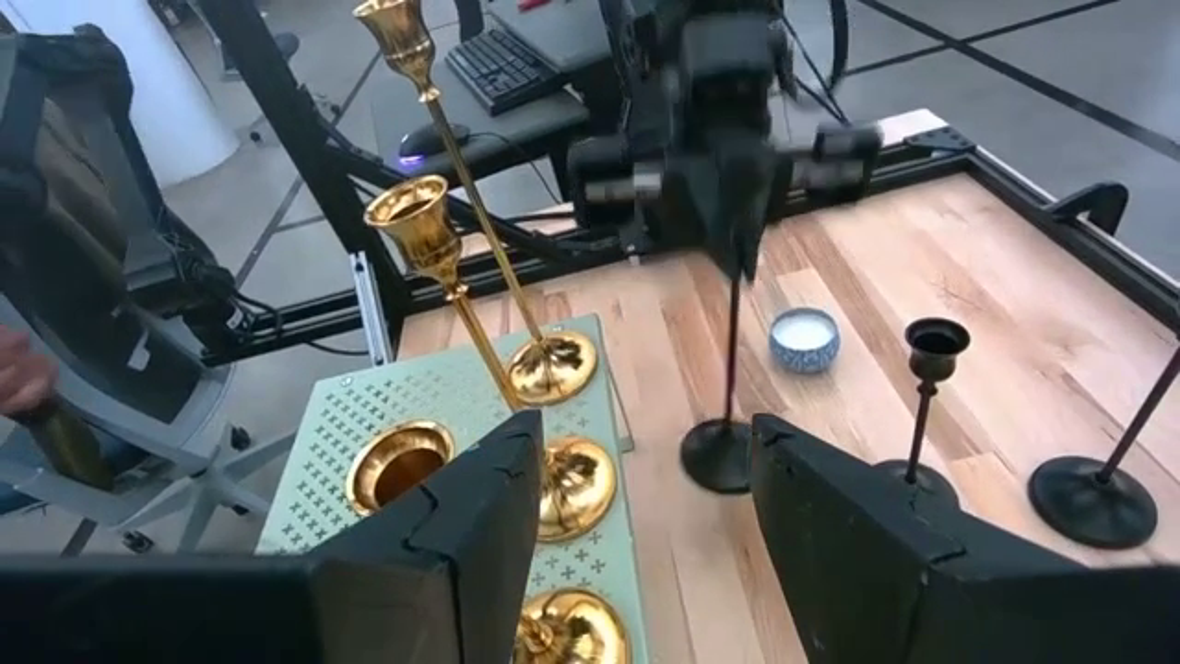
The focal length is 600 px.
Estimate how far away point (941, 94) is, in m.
2.56
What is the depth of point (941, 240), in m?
0.64
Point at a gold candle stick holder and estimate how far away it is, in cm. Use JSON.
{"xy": [559, 639], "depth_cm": 25.9}
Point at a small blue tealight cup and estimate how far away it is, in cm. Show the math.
Pixel: (804, 332)
Edge pixels: (769, 341), (839, 341)
Apparent size = 839 − 769 = 70 px
Real size ≈ 6.0 cm
Depth = focal length × real size ÷ apparent size = 600 × 6.0 ÷ 70 = 51.4 cm
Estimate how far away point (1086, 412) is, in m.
0.46
